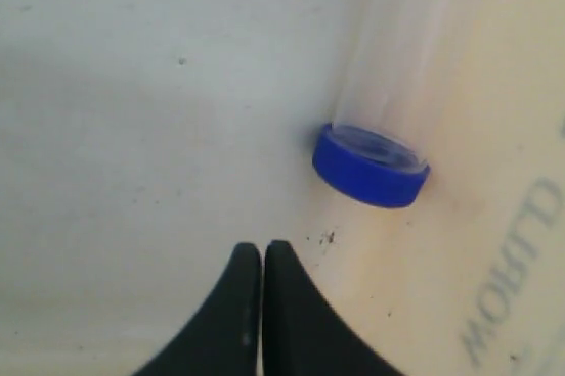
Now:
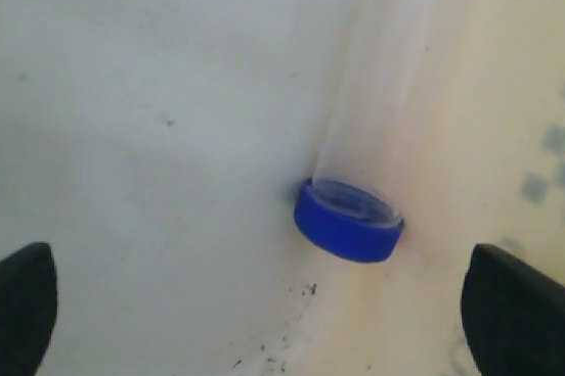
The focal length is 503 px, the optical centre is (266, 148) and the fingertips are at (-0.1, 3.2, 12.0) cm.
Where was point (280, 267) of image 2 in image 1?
[298, 214]
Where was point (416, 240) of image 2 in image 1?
[441, 186]
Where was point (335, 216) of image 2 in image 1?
[357, 159]
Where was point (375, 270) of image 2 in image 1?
[396, 217]
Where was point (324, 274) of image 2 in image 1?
[344, 221]
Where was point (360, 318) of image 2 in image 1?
[380, 265]
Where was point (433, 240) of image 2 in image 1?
[460, 186]
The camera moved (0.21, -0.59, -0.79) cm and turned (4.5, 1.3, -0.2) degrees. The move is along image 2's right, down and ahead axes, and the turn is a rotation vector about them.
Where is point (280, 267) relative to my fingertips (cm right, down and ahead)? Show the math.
In image 1: (298, 214)
Lens distortion: small
With the camera's turn undone = (298, 214) rotated by (-4.5, -1.3, 0.2) degrees = (287, 255)
Parallax in y = 255 - 267 = -12 px
Pixels from centre = 255 - 148 = 107 px
Depth = (focal length * move down - pixels from centre * move ahead) / parallax = (503 * (-0.59) - 107 * (-0.79)) / (-12) = (-296.77 - (-84.53)) / (-12) = -212.24 / (-12) = 17.7 cm
Right of the camera = (x - centre x) * depth / focal length = (280 - 266) * 17.7 / 503 = 0.5 cm
Down from the camera = (y - centre y) * depth / focal length = (267 - 148) * 17.7 / 503 = 4.2 cm
From the fingertips = (right, down, depth) - fingertips = (0.5, 4.2, 17.7) - (-0.1, 3.2, 12.0) = (0.6, 1.0, 5.7) cm
Between the fingers? no
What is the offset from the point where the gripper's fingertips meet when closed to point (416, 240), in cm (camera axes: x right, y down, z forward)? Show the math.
In image 1: (441, 186)
Lens distortion: small
With the camera's turn undone = (441, 186) rotated by (-4.5, -1.3, 0.2) degrees = (430, 226)
Parallax in x = 430 - 416 = 14 px
Pixels from centre = 430 - 266 = 164 px
Depth = (focal length * move right - pixels from centre * move ahead) / parallax = (503 * 0.21 - 164 * (-0.79)) / 14 = (105.63 - (-129.56)) / 14 = 235.19 / 14 = 16.8 cm
Right of the camera = (x - centre x) * depth / focal length = (416 - 266) * 16.8 / 503 = 5.0 cm
Down from the camera = (y - centre y) * depth / focal length = (240 - 148) * 16.8 / 503 = 3.1 cm
From the fingertips = (right, down, depth) - fingertips = (5.0, 3.1, 16.8) - (-0.1, 3.2, 12.0) = (5.1, -0.1, 4.8) cm
Between the fingers? no
